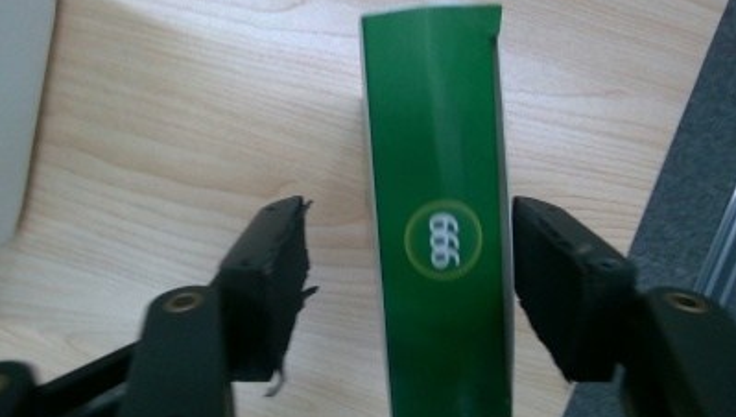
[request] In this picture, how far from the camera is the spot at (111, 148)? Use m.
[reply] around 0.221 m
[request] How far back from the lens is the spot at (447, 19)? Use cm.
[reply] around 8.4 cm
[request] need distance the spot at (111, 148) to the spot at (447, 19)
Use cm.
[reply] around 21.0 cm
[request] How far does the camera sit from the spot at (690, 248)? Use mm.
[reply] around 914 mm
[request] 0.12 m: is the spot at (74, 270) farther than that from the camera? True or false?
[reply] true
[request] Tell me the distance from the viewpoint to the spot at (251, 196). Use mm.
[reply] around 225 mm
